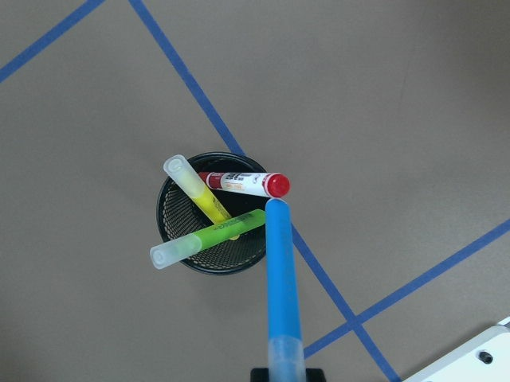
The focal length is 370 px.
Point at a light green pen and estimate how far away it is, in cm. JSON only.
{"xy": [186, 246], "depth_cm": 25.9}
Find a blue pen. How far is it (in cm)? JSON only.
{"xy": [285, 342], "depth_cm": 14.7}
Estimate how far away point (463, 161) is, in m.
0.346
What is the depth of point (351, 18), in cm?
33.5
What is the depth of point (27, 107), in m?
0.355
